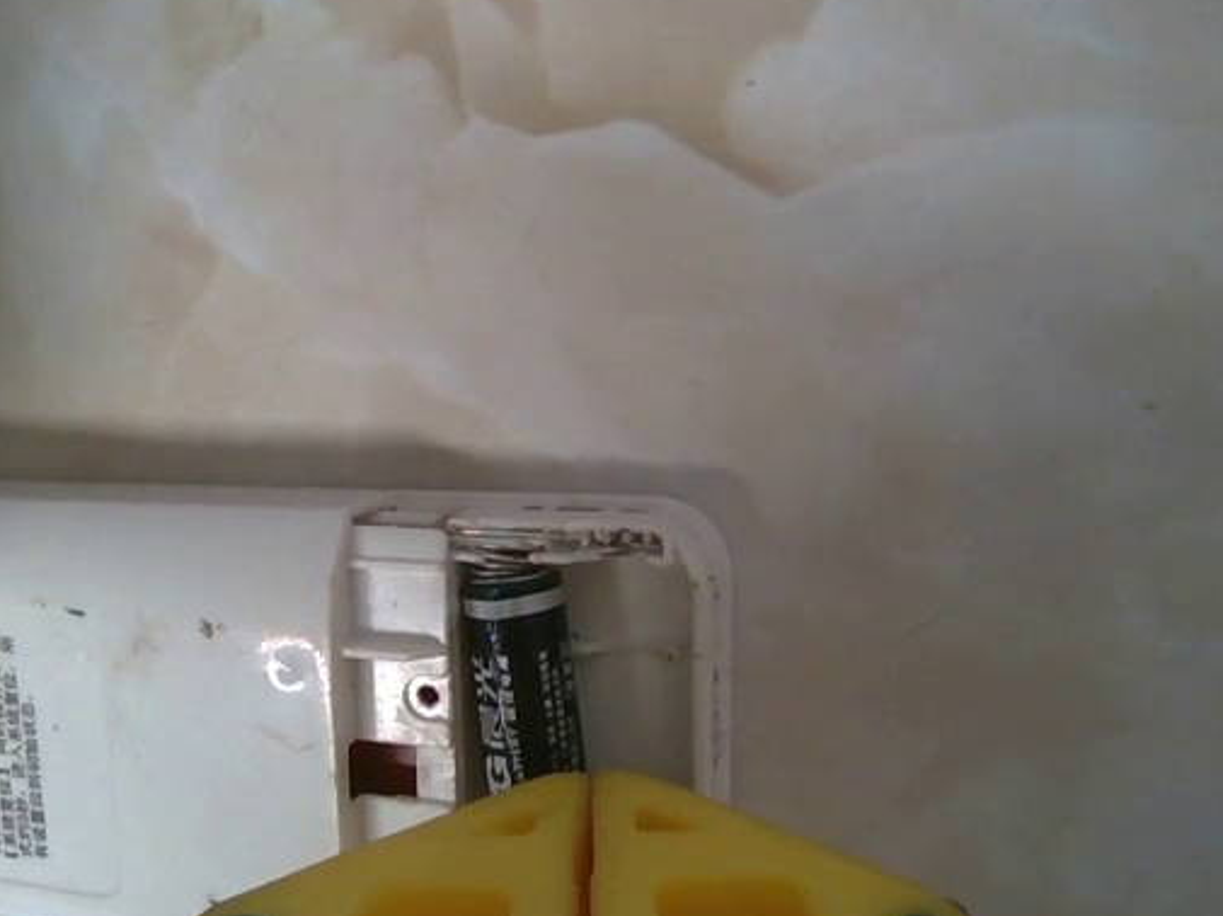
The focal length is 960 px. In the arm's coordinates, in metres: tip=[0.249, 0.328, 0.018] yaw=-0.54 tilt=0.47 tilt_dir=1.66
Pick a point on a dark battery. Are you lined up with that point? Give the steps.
Dark battery: at (514, 611)
Going straight down, the gripper lands at: (606, 775)
Error right in the image ~ -0.007 m
Error up in the image ~ 0.021 m
Image right, in the arm's axes = (cos(yaw), sin(yaw)) = (cos(-0.54), sin(-0.54)) = (0.858, -0.514)
Image up, in the arm's axes = (-sin(yaw), cos(yaw)) = (0.514, 0.858)
Move = error right * image right + error up * image up = -0.007 * (0.858, -0.514) + 0.021 * (0.514, 0.858) = (0.005, 0.022) m
Goal = tip + move = (0.249, 0.328) + (0.005, 0.022) = (0.254, 0.350) m
Length of the move = sqrt(0.005**2 + 0.022**2) = 0.023 m
Lined up (within 0.02 m)? 0.023 >= 0.02, so no
